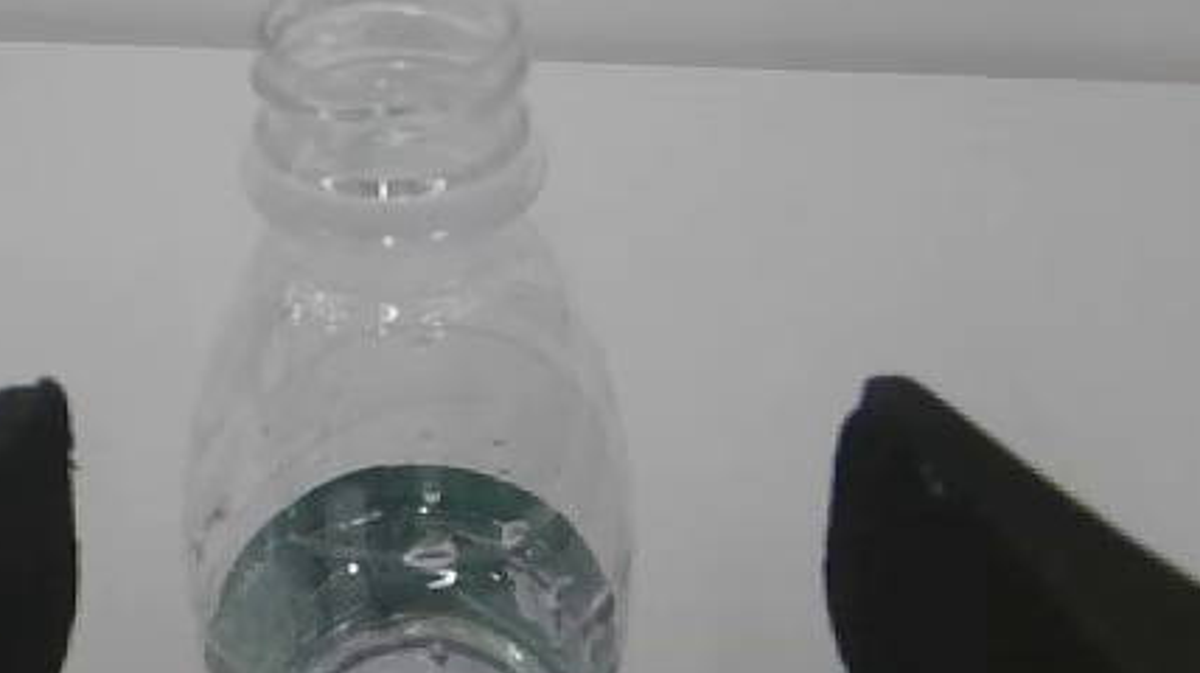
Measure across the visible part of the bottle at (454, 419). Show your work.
Actual size ~ 10.5 cm
Edge pixels: (194, 419), (615, 419)
Size in pixels = 615 - 194 = 421 px
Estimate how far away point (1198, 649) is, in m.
0.07
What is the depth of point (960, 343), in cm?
36.5
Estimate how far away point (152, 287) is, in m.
0.39
